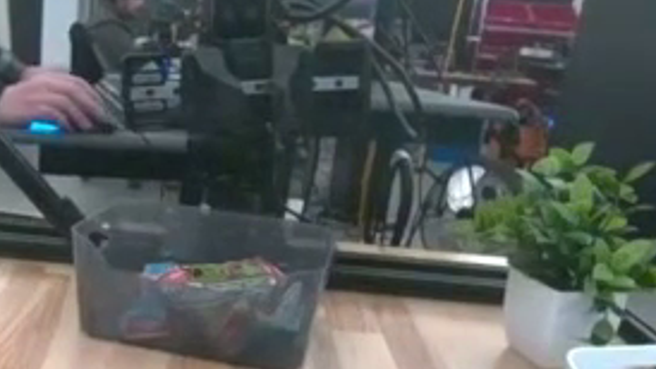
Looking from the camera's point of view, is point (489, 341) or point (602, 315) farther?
point (489, 341)

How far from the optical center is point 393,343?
0.656 metres

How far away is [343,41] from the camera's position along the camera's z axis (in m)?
0.608

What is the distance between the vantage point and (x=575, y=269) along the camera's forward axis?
2.043 feet

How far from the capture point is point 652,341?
0.703m

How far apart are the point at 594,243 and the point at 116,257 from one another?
1.262 feet

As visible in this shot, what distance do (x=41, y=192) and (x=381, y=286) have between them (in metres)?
0.346

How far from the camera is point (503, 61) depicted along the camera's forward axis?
181.61 inches

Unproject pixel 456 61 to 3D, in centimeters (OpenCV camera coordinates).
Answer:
(68.6, -67.2, 465.0)

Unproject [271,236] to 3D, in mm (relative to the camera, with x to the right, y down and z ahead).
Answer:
(-48, 44, 659)

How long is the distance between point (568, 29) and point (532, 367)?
13.648ft

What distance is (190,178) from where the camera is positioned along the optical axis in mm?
713

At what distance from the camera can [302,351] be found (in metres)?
0.575

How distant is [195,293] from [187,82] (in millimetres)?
153

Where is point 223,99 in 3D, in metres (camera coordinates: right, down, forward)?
(-0.073, -0.058, 0.546)

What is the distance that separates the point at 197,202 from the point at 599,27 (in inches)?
162.20

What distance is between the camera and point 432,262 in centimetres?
81.5

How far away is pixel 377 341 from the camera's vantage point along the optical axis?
656mm

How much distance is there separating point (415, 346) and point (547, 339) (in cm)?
10.1
